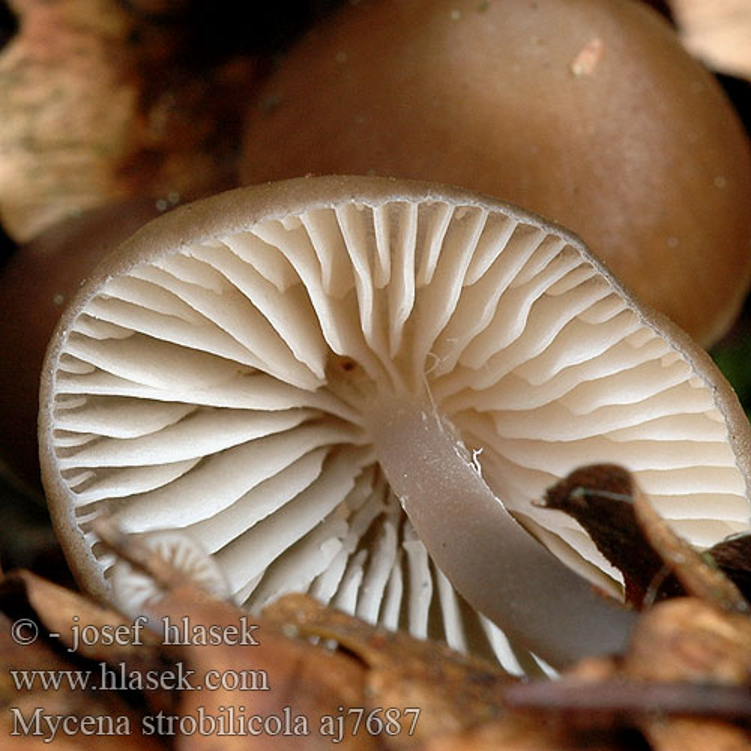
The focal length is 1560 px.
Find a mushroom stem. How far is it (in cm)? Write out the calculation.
Pixel: (490, 542)
Opposite edges: (370, 413), (592, 654)
Span in the image = sqrt((592 - 370)^2 + (654 - 413)^2) = 328 px
Real span ≈ 1.1 cm
Depth = focal length * real span / span in the image = 1560 * 1.1 / 328 = 5.2 cm
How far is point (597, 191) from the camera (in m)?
0.065
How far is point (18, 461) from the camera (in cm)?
7.0
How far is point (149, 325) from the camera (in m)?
0.053
